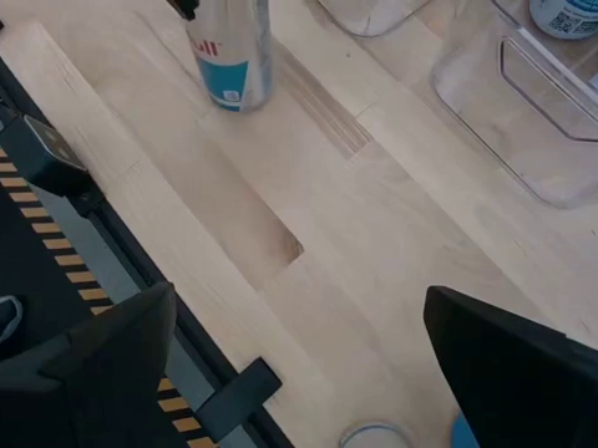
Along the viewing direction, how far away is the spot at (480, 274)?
29.1 centimetres
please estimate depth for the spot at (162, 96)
31.6 centimetres
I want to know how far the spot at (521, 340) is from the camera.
7.6 centimetres
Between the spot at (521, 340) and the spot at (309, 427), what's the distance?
23.1 centimetres
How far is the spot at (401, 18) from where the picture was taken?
32.9 centimetres
